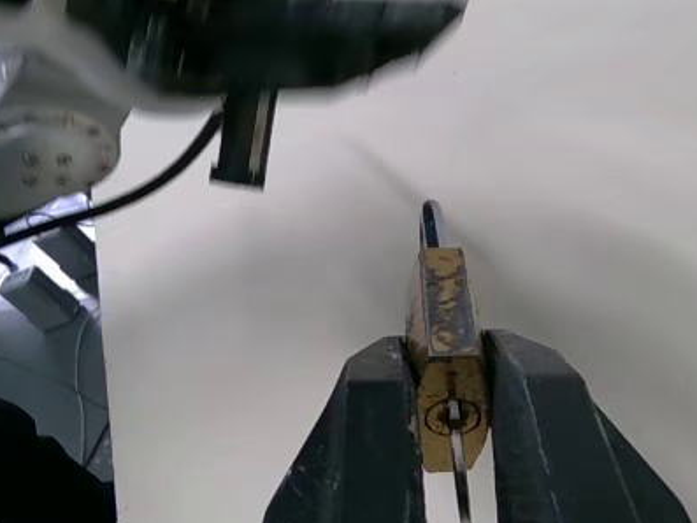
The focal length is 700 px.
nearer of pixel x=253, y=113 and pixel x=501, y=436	pixel x=501, y=436
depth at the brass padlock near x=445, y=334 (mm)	94
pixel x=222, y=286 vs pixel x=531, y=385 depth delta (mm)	261
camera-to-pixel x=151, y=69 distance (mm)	157
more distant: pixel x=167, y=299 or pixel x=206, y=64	pixel x=167, y=299
